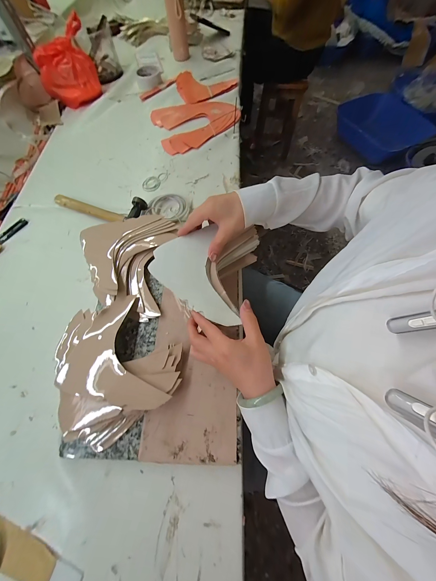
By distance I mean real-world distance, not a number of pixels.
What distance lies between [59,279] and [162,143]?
49.7 centimetres

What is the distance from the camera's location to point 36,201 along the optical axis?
0.554 meters

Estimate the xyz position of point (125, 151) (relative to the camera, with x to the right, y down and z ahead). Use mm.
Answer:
(-282, -424, 630)

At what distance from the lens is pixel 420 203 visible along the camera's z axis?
21.1 cm

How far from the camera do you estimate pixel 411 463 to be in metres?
0.136

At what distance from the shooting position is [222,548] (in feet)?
0.943

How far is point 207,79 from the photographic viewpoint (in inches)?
30.91

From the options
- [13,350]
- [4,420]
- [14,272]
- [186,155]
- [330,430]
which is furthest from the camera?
[186,155]

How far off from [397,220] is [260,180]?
1.557 metres

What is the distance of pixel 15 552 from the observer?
289 mm

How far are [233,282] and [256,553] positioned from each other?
112.0 cm

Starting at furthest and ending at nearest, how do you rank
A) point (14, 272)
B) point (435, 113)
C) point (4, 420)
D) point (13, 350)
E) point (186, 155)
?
point (435, 113), point (186, 155), point (14, 272), point (13, 350), point (4, 420)

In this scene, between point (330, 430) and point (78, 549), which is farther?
point (78, 549)

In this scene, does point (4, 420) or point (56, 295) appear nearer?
point (4, 420)

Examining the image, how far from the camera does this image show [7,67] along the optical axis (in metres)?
0.627

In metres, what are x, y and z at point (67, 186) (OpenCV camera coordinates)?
(-0.422, -0.293, 0.581)

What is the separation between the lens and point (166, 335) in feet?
1.239

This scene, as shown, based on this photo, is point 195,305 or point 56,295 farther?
point 56,295

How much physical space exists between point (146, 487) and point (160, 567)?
0.089m

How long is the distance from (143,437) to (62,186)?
2.164ft

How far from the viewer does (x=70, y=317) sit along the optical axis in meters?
0.425

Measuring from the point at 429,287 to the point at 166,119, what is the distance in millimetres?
821

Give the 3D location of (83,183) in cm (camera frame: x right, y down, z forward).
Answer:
(-38.7, -30.7, 59.5)
